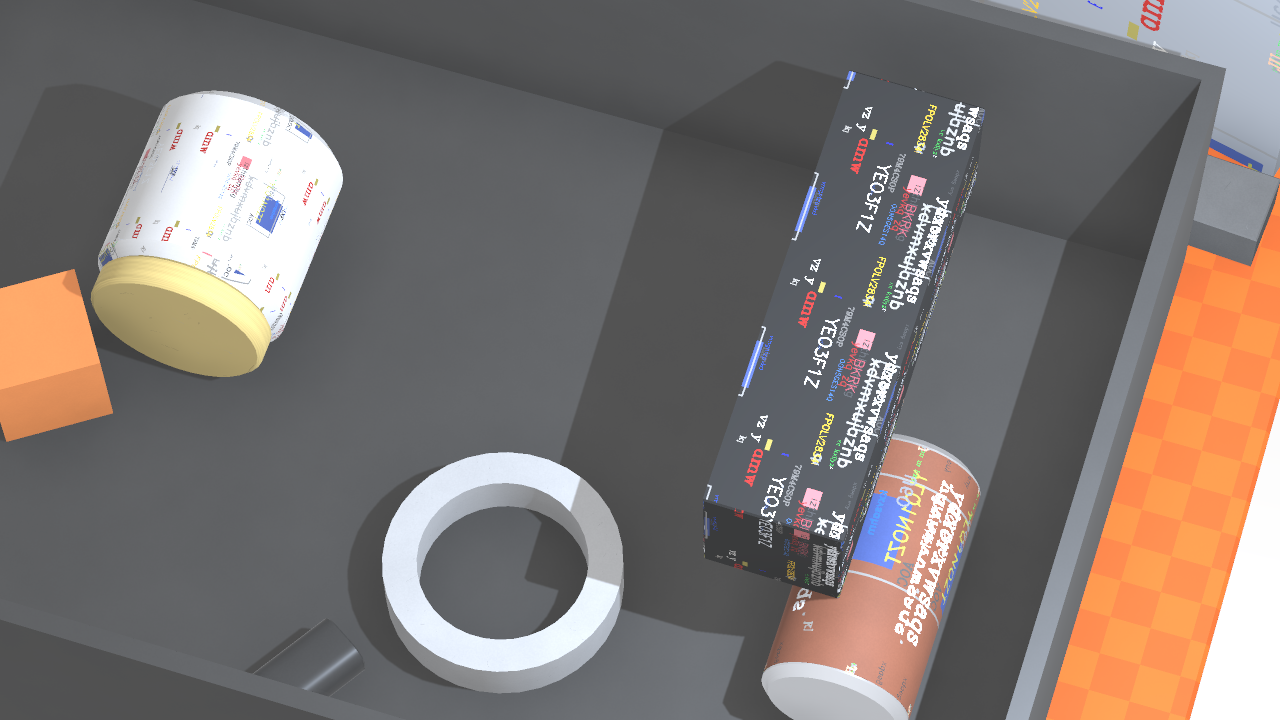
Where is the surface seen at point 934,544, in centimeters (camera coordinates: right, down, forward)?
(12.7, 8.0, 185.8)

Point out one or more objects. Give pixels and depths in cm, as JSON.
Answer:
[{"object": "can", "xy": [879, 597], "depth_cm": 183.8}, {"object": "box", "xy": [842, 334], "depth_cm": 180.7}]

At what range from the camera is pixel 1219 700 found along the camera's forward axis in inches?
102.83

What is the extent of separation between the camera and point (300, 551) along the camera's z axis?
1.922 meters

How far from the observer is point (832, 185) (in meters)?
1.833

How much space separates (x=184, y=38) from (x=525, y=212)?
0.190 m

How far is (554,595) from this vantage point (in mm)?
1911

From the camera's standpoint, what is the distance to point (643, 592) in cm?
191.2

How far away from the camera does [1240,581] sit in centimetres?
264.8

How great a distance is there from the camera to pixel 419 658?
6.211 feet

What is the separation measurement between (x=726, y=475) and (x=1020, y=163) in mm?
252

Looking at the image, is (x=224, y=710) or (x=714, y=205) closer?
(x=224, y=710)

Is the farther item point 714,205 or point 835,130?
point 714,205

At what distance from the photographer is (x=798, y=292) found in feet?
5.952

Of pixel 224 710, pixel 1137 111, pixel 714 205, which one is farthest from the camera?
pixel 714 205

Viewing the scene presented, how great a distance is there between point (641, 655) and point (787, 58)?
10.87 inches

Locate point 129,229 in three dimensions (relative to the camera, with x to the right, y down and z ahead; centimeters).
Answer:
(-22.7, -5.8, 190.8)

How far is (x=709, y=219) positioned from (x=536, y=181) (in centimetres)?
8.3
